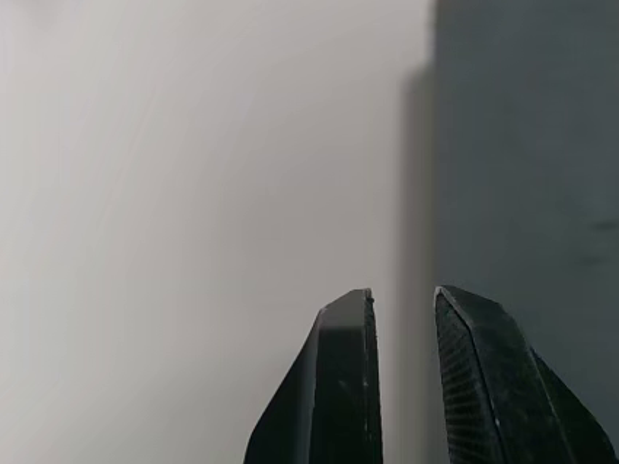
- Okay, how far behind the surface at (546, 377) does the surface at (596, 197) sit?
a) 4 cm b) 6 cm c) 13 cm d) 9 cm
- a) 4 cm
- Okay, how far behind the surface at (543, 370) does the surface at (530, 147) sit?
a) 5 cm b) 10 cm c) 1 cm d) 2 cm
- a) 5 cm
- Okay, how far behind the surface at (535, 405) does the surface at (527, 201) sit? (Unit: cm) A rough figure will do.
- 5 cm.
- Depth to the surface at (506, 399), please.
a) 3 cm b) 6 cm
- b) 6 cm
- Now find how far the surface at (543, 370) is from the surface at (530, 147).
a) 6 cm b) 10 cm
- a) 6 cm
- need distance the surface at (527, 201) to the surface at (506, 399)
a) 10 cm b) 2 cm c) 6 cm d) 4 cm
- c) 6 cm
